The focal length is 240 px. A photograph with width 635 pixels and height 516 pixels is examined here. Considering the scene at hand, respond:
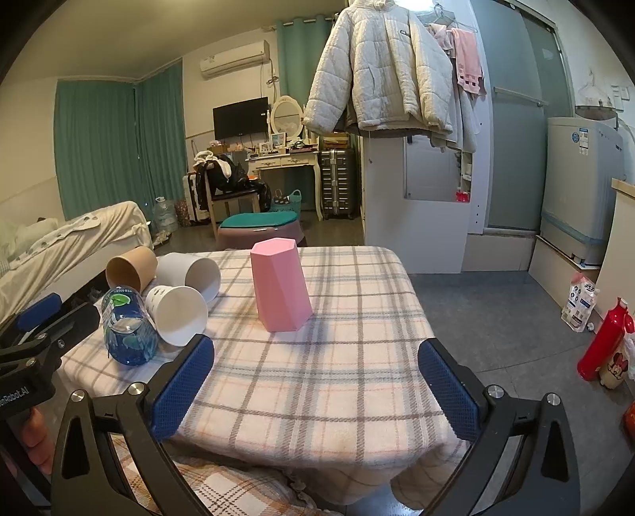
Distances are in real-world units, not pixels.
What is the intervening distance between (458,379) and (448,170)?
5.391 feet

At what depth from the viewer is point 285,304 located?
0.27 metres

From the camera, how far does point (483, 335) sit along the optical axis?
862 millimetres

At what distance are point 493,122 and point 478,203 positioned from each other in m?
0.51

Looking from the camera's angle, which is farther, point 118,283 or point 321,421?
point 118,283

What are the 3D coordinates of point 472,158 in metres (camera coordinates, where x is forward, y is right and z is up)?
(1.065, 0.860, 0.597)

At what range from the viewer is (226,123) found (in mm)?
2491

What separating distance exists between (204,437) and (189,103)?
3.69 metres

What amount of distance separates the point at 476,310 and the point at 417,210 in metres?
0.61

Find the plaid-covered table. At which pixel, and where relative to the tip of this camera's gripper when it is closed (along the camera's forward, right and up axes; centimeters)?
(356,357), offset (10.6, 3.9, -5.7)

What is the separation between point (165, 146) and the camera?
2.79 meters

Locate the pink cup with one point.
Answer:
(279, 286)

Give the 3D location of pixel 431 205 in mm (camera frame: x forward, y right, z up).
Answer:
(1196, 620, 332)

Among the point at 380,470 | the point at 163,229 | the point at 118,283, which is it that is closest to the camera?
the point at 380,470

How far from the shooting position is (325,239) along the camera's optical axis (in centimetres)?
206.5

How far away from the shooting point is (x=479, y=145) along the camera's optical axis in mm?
1016

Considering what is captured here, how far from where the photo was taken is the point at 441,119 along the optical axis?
76.2 cm

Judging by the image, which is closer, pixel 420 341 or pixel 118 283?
pixel 420 341

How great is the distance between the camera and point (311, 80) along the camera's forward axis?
2.19 meters
